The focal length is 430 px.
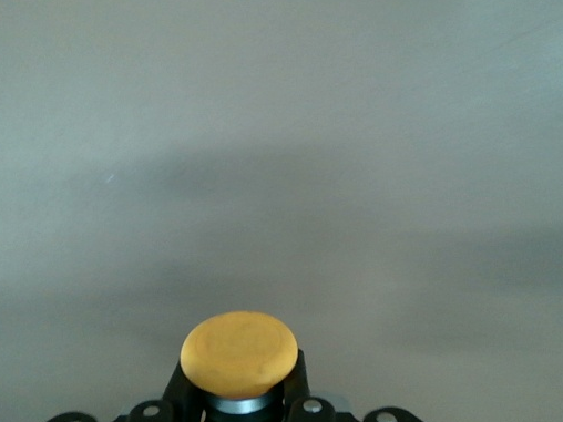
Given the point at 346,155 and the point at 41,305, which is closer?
the point at 346,155

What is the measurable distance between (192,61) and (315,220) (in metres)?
0.131

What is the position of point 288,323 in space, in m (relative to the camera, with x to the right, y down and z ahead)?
(0.005, 0.080, 0.301)

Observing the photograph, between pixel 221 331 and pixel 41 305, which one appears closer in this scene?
pixel 221 331

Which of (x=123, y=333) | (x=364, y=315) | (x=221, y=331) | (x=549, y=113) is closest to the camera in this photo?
(x=221, y=331)

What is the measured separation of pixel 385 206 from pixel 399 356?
0.104 meters

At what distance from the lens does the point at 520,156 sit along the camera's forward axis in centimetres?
25.4

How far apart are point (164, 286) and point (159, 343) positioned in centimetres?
4.8

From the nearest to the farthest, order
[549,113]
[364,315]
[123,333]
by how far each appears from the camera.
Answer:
[549,113]
[364,315]
[123,333]

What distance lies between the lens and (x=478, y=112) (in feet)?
0.832

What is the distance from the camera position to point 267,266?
29.5 centimetres

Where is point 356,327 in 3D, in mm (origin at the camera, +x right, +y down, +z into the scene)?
(51, 79, 292)

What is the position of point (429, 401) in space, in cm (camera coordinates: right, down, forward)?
(10.1, 13.1, 29.3)

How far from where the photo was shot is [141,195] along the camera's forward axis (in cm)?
30.1

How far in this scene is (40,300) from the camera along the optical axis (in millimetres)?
333

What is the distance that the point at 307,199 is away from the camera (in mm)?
282

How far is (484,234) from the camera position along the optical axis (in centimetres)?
26.6

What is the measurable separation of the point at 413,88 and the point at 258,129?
98 mm

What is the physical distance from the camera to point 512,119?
251 mm

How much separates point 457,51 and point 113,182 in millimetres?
238

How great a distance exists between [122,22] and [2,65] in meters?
0.099

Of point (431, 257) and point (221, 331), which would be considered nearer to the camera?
point (221, 331)

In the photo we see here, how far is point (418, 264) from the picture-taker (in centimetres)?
27.7
